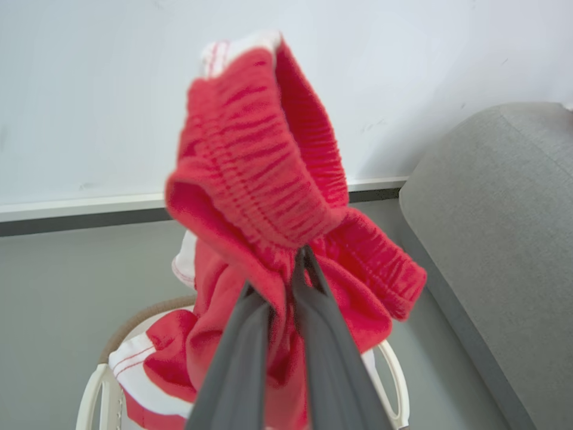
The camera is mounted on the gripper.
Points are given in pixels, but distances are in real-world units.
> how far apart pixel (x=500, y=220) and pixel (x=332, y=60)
Roughly 32.9 cm.
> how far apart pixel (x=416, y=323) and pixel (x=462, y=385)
Roughly 11.8 cm.
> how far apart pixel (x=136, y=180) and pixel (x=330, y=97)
Roughly 35.4 cm.
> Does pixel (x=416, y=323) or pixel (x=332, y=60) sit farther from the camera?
Pixel (x=416, y=323).
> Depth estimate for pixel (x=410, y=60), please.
Roughly 48.0 cm.
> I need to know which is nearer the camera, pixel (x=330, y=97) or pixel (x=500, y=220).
Pixel (x=500, y=220).
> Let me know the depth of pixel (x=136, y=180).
Roughly 48.9 cm.
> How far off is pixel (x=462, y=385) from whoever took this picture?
Roughly 47.1 cm.
